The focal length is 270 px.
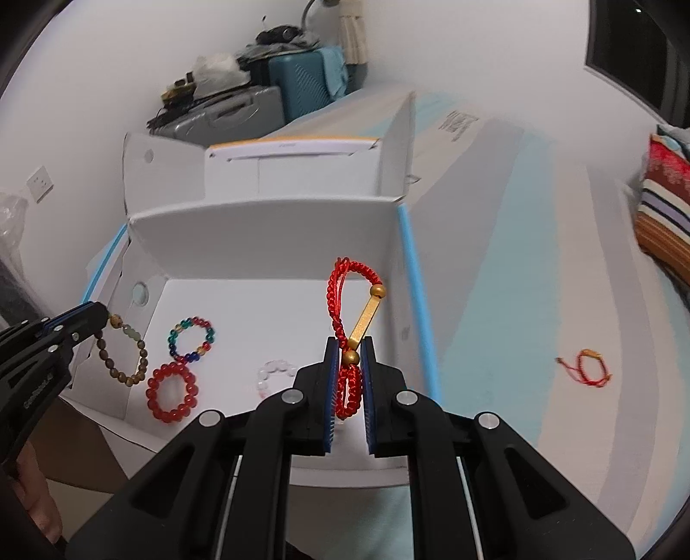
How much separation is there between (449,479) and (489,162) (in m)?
0.771

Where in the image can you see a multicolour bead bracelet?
(192, 340)

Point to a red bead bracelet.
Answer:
[172, 392]

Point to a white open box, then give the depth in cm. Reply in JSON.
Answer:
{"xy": [268, 232], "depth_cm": 27.4}

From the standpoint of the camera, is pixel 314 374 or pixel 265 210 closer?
pixel 314 374

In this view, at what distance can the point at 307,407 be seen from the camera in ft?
0.238

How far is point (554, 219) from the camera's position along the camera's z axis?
46.5 cm

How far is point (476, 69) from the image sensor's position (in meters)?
0.739

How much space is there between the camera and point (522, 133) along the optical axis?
0.756m

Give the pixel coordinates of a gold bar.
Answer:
(365,321)

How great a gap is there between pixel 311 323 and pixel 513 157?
0.772 metres

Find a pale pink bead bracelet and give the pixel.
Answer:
(270,371)

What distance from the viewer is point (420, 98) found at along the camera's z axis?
2.890 ft

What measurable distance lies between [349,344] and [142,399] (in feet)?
0.966

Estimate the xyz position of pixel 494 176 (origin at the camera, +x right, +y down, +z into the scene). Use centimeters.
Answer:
(35.6, -26.1, 56.2)

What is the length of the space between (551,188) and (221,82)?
1.047 meters

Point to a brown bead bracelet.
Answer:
(129, 357)

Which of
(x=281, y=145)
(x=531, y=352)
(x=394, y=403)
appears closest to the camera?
(x=394, y=403)

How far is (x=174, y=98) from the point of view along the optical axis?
55.1 centimetres

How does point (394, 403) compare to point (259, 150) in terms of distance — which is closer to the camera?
point (394, 403)

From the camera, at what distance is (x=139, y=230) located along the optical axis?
254mm

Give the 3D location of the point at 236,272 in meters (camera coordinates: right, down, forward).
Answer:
(-0.151, -0.010, 0.323)

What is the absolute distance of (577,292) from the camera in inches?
12.95
